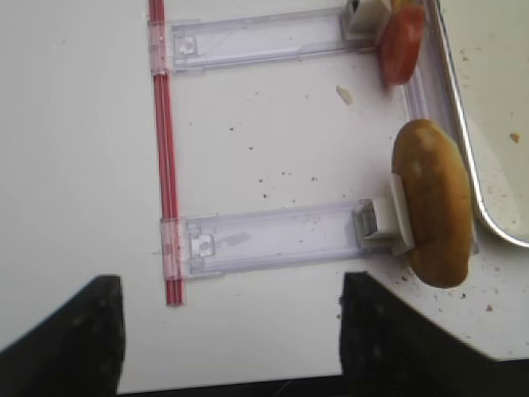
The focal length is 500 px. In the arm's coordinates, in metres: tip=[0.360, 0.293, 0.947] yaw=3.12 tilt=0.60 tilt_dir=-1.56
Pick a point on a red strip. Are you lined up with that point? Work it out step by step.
Red strip: pixel (165, 112)
Spot straight below the gripper: (236, 309)
Error right in the image ≈ -0.047 m
Error up in the image ≈ 0.130 m
Image right, in the arm's axes = (cos(yaw), sin(yaw)) = (cos(3.12), sin(3.12)) = (-1.000, 0.022)
Image up, in the arm's axes = (-sin(yaw), cos(yaw)) = (-0.022, -1.000)
Move = error right × image right + error up × image up = -0.047 × (-1.000, 0.022) + 0.130 × (-0.022, -1.000) = (0.044, -0.131) m
Target = tip + move = (0.360, 0.293) + (0.044, -0.131) = (0.404, 0.162) m
Length of the move = √(0.044² + (-0.131)²) = 0.138 m
Lined up (within 0.02 m)? 0.138 ≥ 0.02, so no
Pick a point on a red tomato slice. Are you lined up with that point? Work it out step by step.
Red tomato slice: pixel (399, 48)
Spot straight below the gripper: (236, 309)
Error right in the image ≈ 0.096 m
Error up in the image ≈ 0.147 m
Image right, in the arm's axes = (cos(yaw), sin(yaw)) = (cos(3.12), sin(3.12)) = (-1.000, 0.022)
Image up, in the arm's axes = (-sin(yaw), cos(yaw)) = (-0.022, -1.000)
Move = error right × image right + error up × image up = 0.096 × (-1.000, 0.022) + 0.147 × (-0.022, -1.000) = (-0.099, -0.145) m
Target = tip + move = (0.360, 0.293) + (-0.099, -0.145) = (0.261, 0.148) m
Length of the move = √((-0.099)² + (-0.145)²) = 0.176 m
Lined up (within 0.02 m)? 0.176 ≥ 0.02, so no
